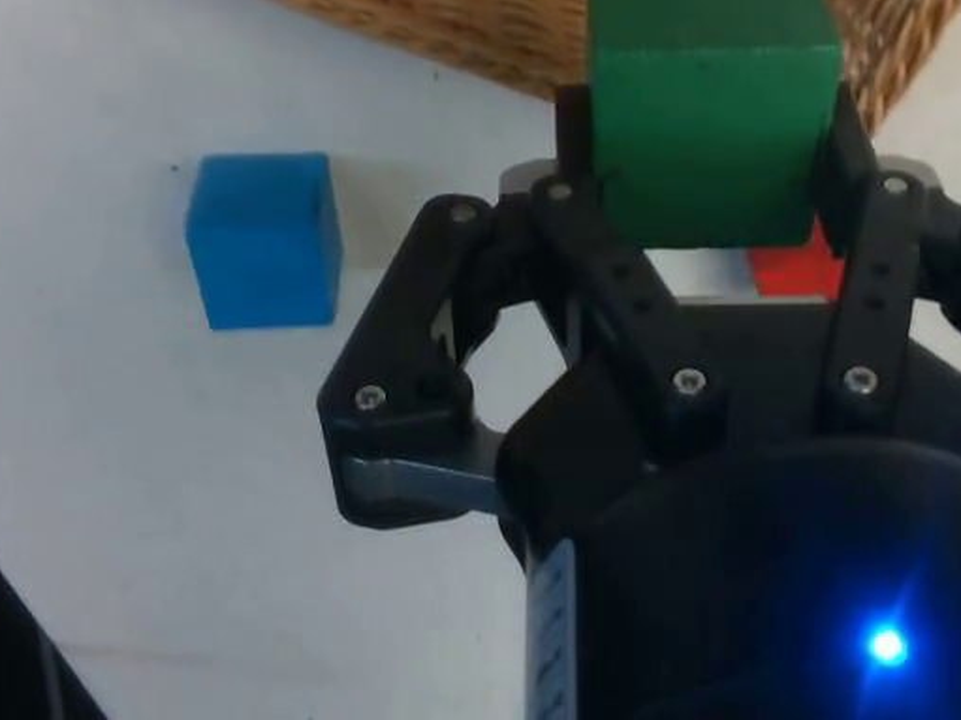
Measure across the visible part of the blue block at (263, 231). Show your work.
Real span ≈ 6.8 cm
Edge pixels: (259, 154), (268, 325)
Span in pixels = √((268 − 259)² + (325 − 154)²) = 171 px
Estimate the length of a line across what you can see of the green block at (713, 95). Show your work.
Real span ≈ 4.1 cm
Edge pixels: (593, 98), (834, 93)
Span in pixels = √((834 − 593)² + (98 − 93)²) = 241 px
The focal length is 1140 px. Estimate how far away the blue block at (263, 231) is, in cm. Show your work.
Depth = focal length × real span ÷ span in pixels = 1140 × 6.8 ÷ 171 = 45.3 cm
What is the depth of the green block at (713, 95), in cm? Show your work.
Depth = focal length × real span ÷ span in pixels = 1140 × 4.1 ÷ 241 = 19.4 cm
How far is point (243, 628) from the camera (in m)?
0.658
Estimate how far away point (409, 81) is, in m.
0.445
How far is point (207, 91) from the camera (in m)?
0.443
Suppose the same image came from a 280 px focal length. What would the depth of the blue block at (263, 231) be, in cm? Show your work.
Depth = focal length × real span ÷ span in pixels = 280 × 6.8 ÷ 171 = 11.1 cm
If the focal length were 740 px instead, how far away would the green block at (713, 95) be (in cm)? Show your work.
Depth = focal length × real span ÷ span in pixels = 740 × 4.1 ÷ 241 = 12.6 cm
